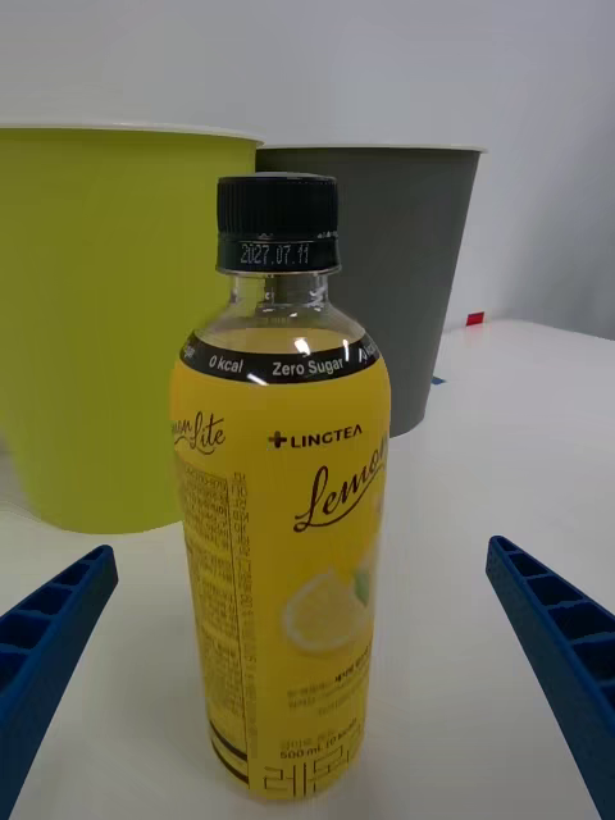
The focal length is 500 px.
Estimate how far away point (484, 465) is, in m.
0.393
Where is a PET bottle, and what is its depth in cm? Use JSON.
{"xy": [278, 514], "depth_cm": 12.4}
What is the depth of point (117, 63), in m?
0.375
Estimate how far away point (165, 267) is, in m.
0.257
